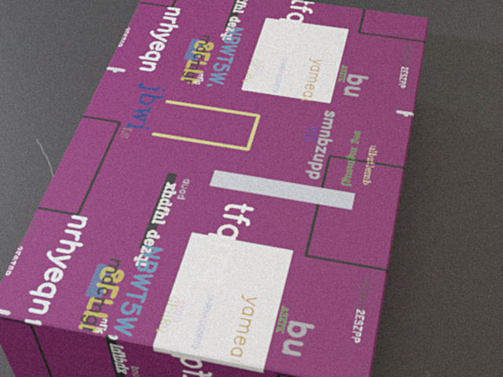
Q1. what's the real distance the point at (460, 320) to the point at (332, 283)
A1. About 0.090 m.

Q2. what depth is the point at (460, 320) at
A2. I'd say 0.426 m.

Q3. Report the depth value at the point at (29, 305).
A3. The depth is 0.366 m.

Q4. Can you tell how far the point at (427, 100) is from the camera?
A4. 0.522 m, roughly.

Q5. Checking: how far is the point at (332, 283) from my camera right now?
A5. 0.371 m.

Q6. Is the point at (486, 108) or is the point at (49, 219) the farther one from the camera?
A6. The point at (486, 108) is the farther one.

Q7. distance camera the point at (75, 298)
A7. The point at (75, 298) sits about 0.368 m away.

